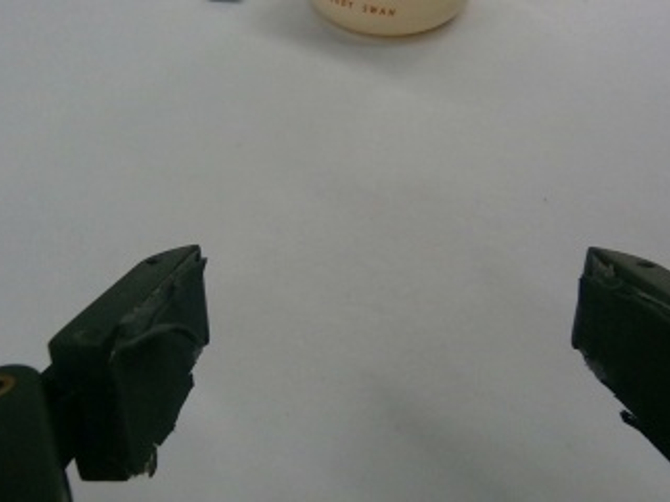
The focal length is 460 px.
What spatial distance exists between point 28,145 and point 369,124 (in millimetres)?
167

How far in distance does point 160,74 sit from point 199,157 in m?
0.071

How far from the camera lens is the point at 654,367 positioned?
0.071 meters

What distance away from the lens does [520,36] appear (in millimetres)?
259

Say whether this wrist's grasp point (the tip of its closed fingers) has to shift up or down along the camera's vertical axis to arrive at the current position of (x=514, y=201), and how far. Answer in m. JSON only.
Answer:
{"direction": "up", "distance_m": 0.028}

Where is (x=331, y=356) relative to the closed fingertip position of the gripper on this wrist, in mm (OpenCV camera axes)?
(-13, 31, 50)

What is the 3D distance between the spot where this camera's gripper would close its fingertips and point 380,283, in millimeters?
66

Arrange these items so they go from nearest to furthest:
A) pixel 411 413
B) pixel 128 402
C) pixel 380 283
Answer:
pixel 128 402 → pixel 411 413 → pixel 380 283

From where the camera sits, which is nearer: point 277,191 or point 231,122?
point 277,191

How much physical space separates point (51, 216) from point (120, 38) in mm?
131

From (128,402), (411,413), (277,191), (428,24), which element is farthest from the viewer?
(428,24)

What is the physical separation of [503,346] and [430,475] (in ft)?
0.170

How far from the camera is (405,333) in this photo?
166 mm

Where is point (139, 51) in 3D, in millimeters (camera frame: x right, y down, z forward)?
(-112, -115, 263)

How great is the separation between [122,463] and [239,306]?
0.105 m

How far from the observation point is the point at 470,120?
0.732 ft

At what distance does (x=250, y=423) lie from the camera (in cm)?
15.1

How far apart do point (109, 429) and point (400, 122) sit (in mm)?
192

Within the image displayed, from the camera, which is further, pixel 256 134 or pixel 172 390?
pixel 256 134

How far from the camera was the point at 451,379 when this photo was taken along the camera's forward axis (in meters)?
0.156

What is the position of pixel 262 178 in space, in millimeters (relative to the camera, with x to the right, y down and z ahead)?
(-32, -33, 208)

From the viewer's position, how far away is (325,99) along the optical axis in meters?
0.235

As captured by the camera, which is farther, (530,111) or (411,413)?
(530,111)

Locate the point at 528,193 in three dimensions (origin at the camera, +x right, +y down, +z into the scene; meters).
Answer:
(0.085, -0.025, 0.198)

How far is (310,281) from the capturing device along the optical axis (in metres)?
0.179

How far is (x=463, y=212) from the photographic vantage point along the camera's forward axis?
194mm

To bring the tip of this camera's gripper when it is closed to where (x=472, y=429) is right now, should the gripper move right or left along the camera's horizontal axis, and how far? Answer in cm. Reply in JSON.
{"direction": "right", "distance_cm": 3.3}
